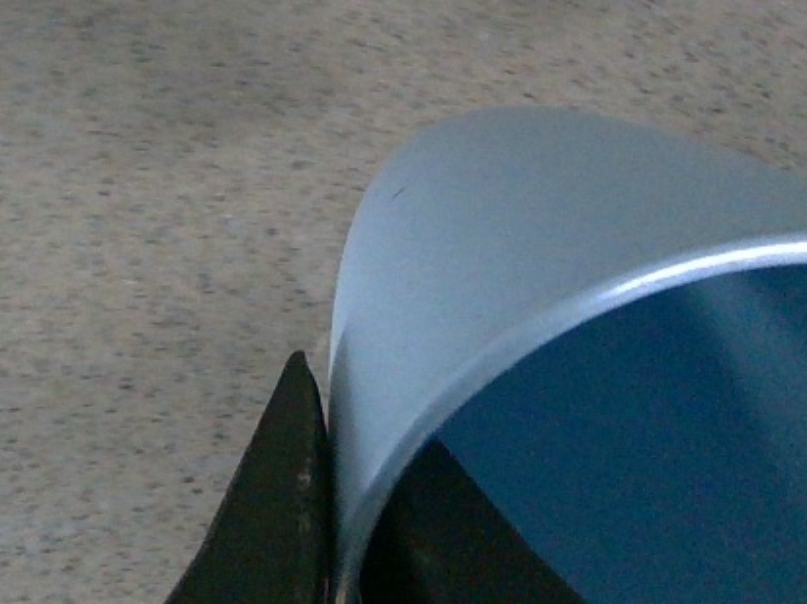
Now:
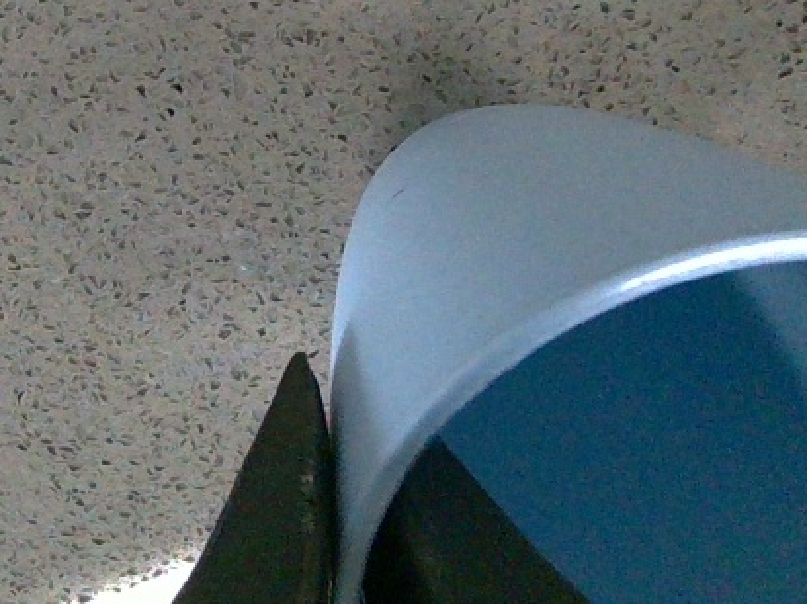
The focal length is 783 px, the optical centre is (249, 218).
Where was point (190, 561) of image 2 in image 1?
hidden
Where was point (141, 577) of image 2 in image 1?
hidden
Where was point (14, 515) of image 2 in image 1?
hidden
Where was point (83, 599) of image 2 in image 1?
hidden
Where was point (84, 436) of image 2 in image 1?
hidden
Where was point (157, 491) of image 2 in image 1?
hidden
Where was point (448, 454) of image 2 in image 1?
on the gripper
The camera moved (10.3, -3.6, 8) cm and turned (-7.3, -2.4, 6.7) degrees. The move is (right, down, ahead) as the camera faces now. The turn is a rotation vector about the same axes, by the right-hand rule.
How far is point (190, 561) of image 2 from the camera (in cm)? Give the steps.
Same point in image 1: hidden, so can't triangulate
Depth by eye ≈ 20.3 cm
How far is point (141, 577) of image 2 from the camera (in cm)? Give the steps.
Same point in image 1: hidden, so can't triangulate
Depth by eye ≈ 20.5 cm
